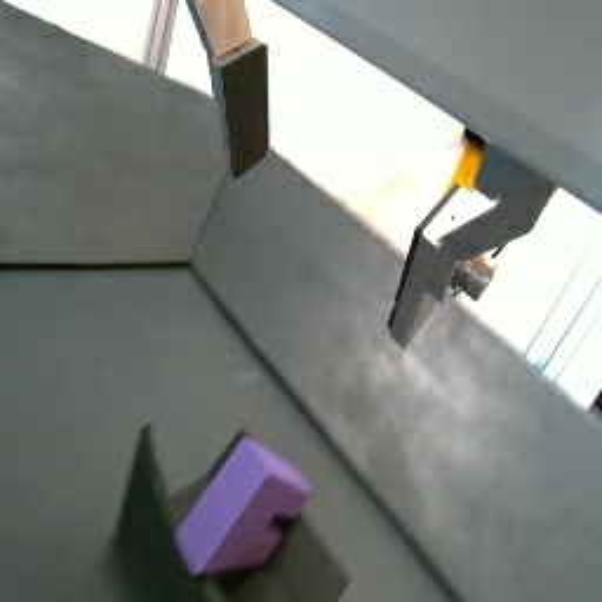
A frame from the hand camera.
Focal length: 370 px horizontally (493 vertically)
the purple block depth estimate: 18.3 centimetres
